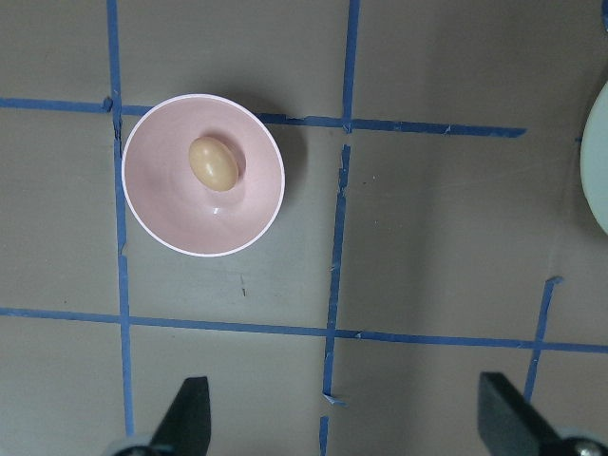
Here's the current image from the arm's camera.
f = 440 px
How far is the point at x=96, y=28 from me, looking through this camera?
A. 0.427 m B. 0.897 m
A. 0.427 m
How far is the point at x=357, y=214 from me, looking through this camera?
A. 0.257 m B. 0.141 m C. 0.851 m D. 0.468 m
D. 0.468 m
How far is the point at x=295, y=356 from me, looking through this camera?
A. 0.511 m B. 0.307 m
A. 0.511 m
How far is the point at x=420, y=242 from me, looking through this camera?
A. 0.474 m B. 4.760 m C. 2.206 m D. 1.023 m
A. 0.474 m
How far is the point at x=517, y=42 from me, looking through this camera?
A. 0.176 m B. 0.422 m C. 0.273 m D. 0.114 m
B. 0.422 m
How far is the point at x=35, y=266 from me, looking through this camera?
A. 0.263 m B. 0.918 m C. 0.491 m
C. 0.491 m
